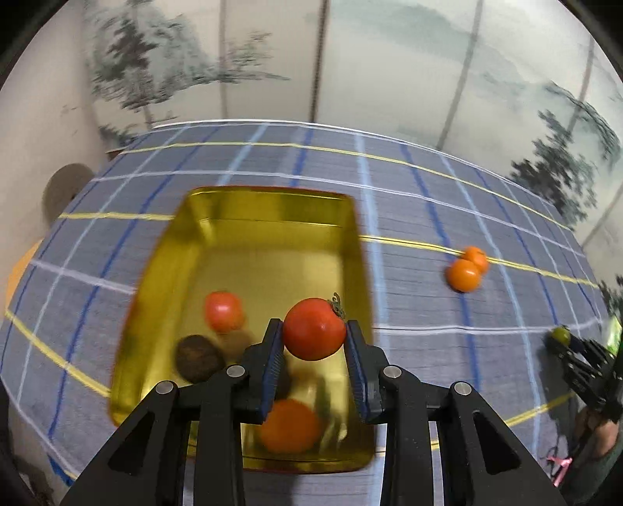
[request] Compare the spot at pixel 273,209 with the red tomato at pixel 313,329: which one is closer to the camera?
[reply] red tomato at pixel 313,329
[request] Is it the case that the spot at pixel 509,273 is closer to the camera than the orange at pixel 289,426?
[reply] nope
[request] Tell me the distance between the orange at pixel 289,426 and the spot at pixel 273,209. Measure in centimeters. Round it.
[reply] 21
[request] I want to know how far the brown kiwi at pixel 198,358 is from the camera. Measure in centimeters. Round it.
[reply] 14
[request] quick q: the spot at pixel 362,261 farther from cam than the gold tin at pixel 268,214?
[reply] nope
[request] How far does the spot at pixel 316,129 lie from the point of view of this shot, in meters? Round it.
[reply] 0.46
